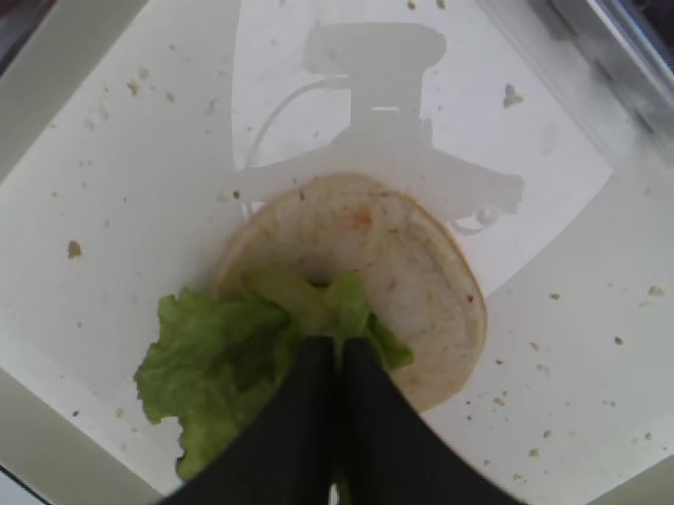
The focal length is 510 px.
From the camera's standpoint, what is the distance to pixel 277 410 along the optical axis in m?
0.085

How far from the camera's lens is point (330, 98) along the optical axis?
15.6 centimetres

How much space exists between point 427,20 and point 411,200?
0.052 meters

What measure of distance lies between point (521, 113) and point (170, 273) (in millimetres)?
126

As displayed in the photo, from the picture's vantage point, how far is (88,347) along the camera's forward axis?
0.633ft

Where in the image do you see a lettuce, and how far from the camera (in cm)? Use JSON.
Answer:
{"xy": [212, 363], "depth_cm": 15.0}

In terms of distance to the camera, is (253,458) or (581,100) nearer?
(253,458)

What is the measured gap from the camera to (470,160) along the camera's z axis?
6.28 inches

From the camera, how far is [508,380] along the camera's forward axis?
0.605 feet

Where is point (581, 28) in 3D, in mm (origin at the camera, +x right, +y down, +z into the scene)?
(65, -56, 139)

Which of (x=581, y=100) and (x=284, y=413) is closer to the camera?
(x=284, y=413)

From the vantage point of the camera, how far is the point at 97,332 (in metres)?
0.191

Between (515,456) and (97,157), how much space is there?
18.3 cm

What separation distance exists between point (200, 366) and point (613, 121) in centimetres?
14.1

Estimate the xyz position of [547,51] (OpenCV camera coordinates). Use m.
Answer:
(0.059, -0.053, 0.148)

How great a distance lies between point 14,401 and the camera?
19.6 cm

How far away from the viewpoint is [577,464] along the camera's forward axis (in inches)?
7.65

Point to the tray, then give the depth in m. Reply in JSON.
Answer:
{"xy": [127, 158], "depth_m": 0.167}
